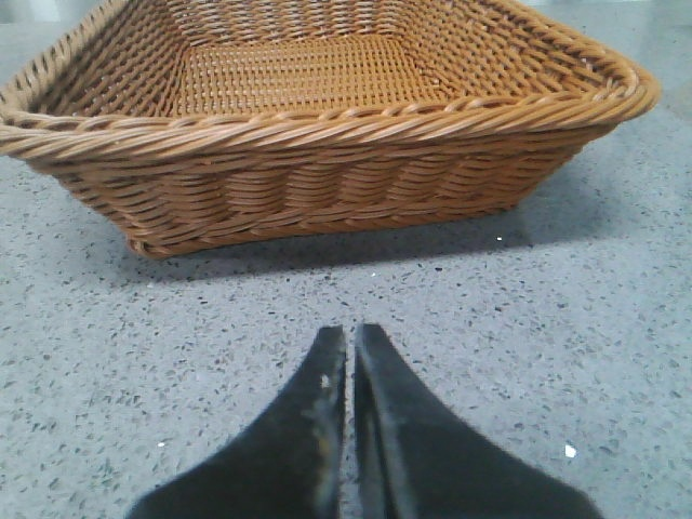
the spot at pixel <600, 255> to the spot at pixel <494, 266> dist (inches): 2
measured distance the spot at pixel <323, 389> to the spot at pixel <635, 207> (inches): 9
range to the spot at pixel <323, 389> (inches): 3
